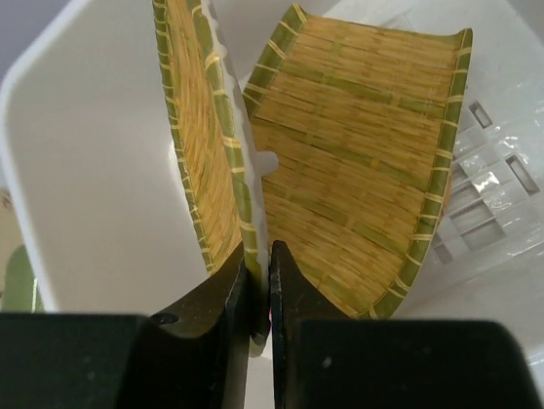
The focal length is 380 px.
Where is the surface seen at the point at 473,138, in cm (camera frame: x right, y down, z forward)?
(14.3, -4.7, 26.6)

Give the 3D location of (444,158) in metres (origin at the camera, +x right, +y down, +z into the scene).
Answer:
(0.104, -0.028, 0.229)

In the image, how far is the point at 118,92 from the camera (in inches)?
11.70

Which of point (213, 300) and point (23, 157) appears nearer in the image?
point (213, 300)

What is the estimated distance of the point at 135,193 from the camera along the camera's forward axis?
318mm

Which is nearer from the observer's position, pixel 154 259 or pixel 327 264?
pixel 327 264

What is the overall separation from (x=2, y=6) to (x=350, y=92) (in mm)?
443

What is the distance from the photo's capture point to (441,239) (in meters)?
0.274

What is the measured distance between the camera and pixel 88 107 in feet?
0.959

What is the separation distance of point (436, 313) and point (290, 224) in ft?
0.418

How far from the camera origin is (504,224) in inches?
10.20

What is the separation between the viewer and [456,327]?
34 millimetres

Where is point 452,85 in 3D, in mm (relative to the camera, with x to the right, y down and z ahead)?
(112, -74, 233)

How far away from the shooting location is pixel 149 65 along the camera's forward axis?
28.8cm

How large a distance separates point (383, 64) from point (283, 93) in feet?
0.237

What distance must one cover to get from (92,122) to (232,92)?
0.231 m

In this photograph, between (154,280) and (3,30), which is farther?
(3,30)

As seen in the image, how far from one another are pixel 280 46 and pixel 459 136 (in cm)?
14.4

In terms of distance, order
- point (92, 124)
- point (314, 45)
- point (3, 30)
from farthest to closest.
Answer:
1. point (3, 30)
2. point (92, 124)
3. point (314, 45)

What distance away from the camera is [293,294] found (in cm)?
9.3

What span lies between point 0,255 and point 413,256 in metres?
0.535

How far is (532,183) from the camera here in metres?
0.251

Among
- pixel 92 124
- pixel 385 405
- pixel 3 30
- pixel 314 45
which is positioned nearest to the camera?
pixel 385 405
